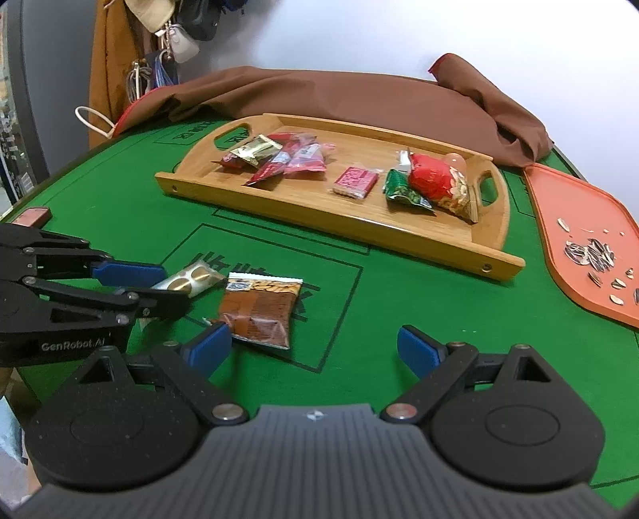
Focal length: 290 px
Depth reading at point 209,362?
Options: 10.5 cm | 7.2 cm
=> 10.5 cm
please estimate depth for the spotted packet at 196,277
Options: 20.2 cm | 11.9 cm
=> 20.2 cm
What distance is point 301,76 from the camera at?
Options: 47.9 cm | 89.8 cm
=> 47.9 cm
